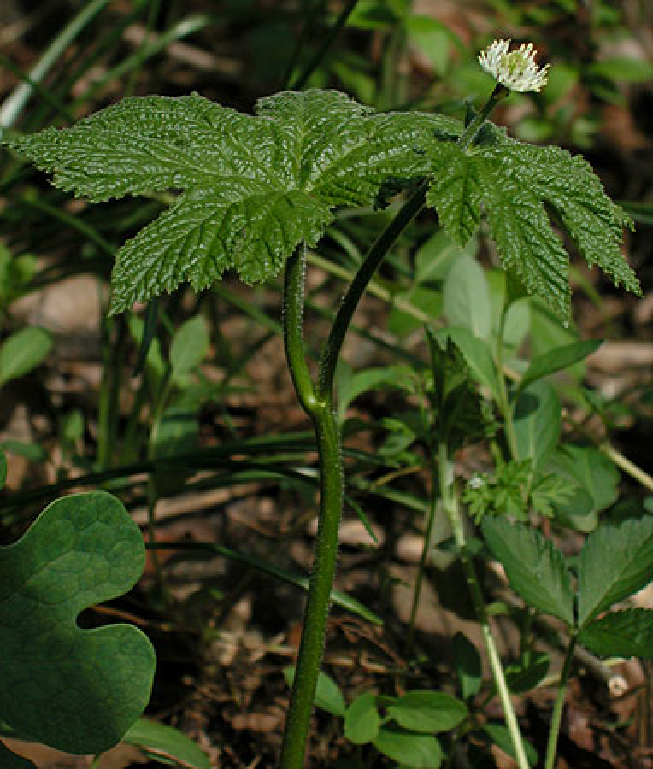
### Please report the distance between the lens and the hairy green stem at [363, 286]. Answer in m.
0.291m.

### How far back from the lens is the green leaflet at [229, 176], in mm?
290mm.

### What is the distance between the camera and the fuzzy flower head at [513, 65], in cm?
27.7cm.

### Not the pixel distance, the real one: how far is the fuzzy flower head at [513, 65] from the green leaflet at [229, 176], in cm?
6.4cm.

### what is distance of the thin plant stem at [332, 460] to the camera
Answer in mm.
301mm.

